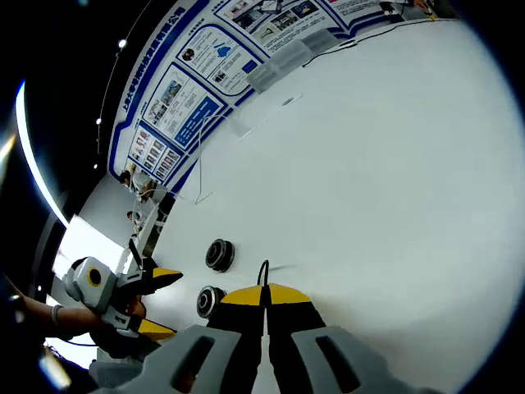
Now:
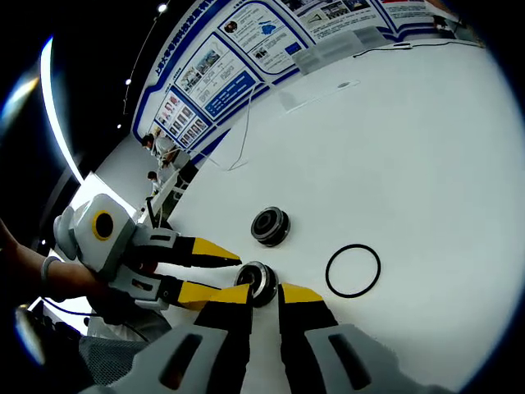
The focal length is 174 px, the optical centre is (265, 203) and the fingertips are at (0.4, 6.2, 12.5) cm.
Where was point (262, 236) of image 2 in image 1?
[212, 264]
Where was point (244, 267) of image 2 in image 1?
[202, 290]
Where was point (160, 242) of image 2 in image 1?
[134, 279]
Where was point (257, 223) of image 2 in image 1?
[208, 254]
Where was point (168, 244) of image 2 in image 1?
[139, 278]
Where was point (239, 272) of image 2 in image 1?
[199, 294]
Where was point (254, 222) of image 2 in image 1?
[207, 253]
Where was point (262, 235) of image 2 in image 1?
[212, 264]
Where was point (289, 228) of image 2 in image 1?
[234, 254]
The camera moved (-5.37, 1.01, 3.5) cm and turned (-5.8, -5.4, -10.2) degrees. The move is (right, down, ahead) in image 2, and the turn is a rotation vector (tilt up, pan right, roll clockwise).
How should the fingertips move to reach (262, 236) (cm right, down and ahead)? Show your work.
Match in image 1: (212, 264)
Lens distortion: too large to triangulate
Estimated depth ≈ 17.5 cm
Right of the camera = (x - centre x) · depth / focal length = (262 - 265) · 17.5 / 174 = -0.3 cm
Down from the camera = (y - centre y) · depth / focal length = (236 - 203) · 17.5 / 174 = 3.3 cm
Offset = (right, down, depth) - fingertips = (-0.3, 3.3, 17.5) - (0.4, 6.2, 12.5) = (-0.7, -2.9, 5.0) cm
Would the fingertips close on that exact spot? no
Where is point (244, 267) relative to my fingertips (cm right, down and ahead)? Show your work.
Match in image 1: (202, 290)
Lens distortion: too large to triangulate
Estimated depth ≈ 16.2 cm
Right of the camera ≈ -2.0 cm
Down from the camera ≈ 6.3 cm
Offset = (right, down, depth) - fingertips = (-2.0, 6.3, 16.2) - (0.4, 6.2, 12.5) = (-2.4, 0.1, 3.7) cm
Would the fingertips close on that exact spot? no
